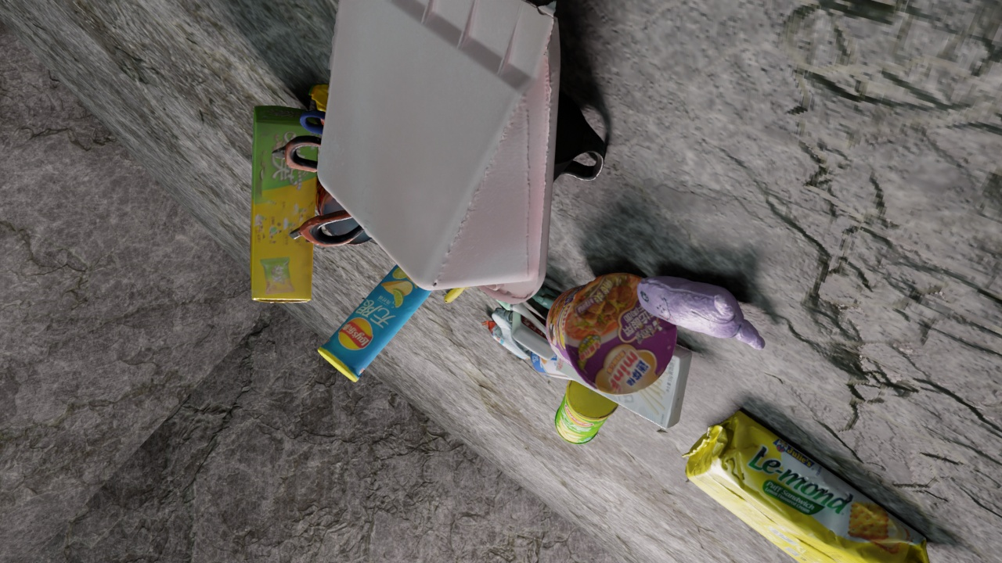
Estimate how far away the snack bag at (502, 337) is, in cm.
109.2
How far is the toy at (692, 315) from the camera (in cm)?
59.8
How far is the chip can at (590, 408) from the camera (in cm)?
103.1
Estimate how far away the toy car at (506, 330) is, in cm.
102.6
